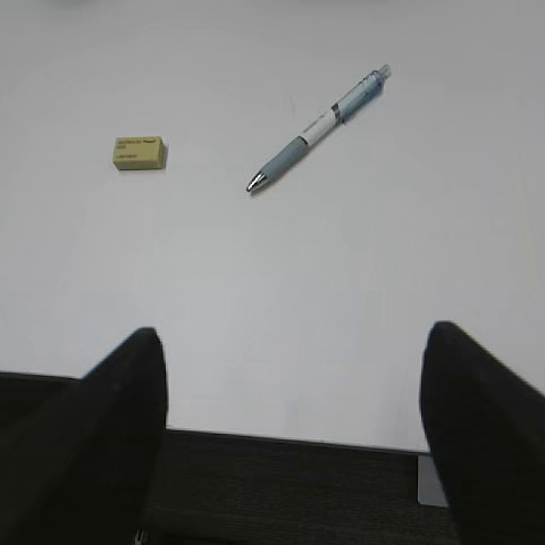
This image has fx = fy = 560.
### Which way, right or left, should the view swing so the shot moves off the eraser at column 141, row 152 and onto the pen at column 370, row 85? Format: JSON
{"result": "right"}

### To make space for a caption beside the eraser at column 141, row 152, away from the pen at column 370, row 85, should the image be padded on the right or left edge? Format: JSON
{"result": "left"}

